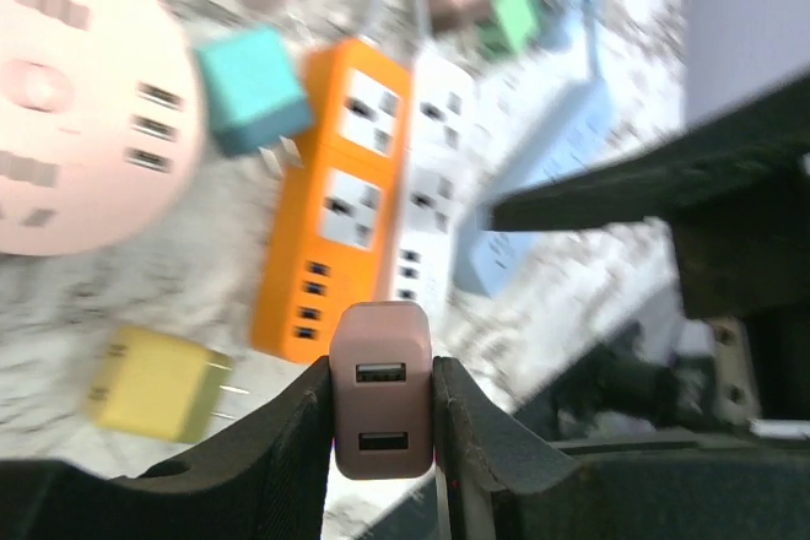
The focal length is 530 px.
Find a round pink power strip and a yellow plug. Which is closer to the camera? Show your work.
Round pink power strip: pixel (47, 111), depth ≈ 17.0 cm
Yellow plug: pixel (158, 383), depth ≈ 21.1 cm
Compare the depths: 17.0 < 21.1
Closer to the camera: round pink power strip
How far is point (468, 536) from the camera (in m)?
0.088
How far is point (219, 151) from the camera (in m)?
0.238
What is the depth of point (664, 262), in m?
0.690
